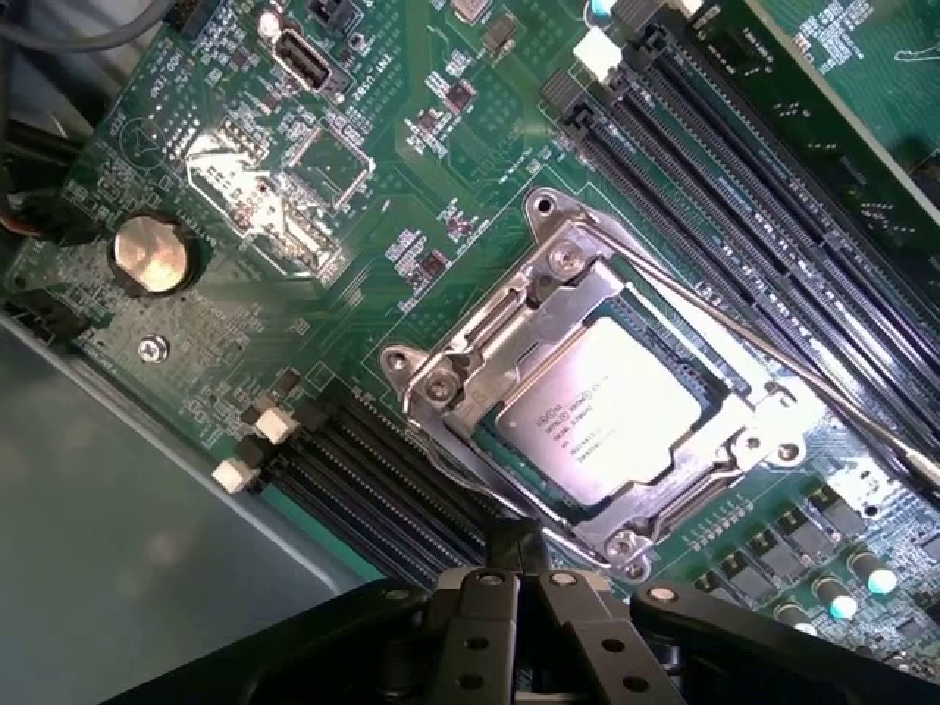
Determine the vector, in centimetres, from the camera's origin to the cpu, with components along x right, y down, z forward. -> (3.9, 1.8, 15.2)
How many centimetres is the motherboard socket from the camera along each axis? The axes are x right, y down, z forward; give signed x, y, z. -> (3.3, 0.8, 15.0)
